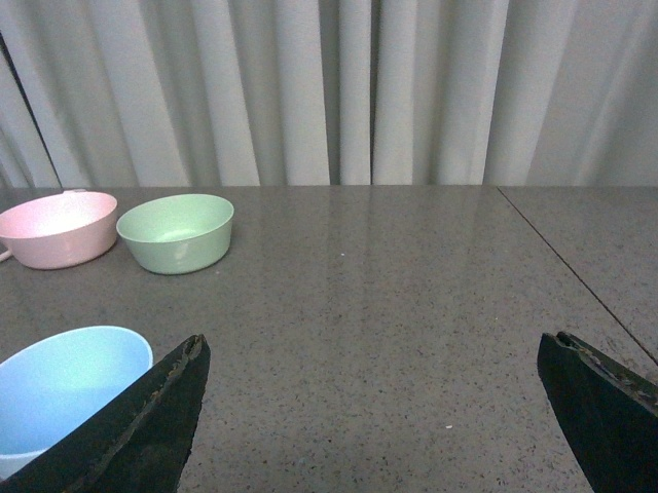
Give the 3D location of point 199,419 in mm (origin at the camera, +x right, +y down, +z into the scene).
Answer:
(-85, 110, 266)

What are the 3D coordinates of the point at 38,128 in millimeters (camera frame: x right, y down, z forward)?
(-437, -184, 609)

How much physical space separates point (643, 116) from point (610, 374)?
685 millimetres

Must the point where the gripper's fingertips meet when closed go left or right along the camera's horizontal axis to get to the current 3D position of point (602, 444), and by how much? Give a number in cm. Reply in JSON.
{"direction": "right", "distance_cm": 4.6}

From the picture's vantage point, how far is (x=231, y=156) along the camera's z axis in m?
0.620

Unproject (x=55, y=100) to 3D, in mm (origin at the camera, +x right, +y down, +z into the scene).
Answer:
(-400, -221, 591)

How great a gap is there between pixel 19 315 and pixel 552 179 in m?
0.721

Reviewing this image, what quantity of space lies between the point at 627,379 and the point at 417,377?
227mm

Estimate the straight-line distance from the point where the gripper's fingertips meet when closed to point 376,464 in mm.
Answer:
172

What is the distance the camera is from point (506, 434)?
25.2cm

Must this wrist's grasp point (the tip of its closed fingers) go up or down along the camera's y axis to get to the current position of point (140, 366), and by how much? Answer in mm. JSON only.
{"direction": "down", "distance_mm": 39}

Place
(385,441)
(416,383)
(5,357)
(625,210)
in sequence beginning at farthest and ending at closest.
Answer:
1. (625,210)
2. (5,357)
3. (416,383)
4. (385,441)

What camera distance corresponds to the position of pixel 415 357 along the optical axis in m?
0.311

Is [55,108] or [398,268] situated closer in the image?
[398,268]

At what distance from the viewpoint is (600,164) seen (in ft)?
2.133

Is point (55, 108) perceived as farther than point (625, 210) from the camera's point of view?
Yes

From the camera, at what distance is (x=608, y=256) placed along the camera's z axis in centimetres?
43.9

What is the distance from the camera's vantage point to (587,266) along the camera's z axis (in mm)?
423

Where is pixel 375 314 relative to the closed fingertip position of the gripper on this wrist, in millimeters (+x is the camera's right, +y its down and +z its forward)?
(32, 33, 256)

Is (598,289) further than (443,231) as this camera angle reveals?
No

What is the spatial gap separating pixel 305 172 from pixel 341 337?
0.359m

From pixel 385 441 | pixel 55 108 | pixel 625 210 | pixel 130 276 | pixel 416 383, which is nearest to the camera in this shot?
pixel 385 441

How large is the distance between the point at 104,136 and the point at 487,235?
22.97 inches

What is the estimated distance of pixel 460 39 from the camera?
0.545 m

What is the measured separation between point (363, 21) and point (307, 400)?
0.468m

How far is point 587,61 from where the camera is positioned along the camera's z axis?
1.838 ft

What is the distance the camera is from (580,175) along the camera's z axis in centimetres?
65.5
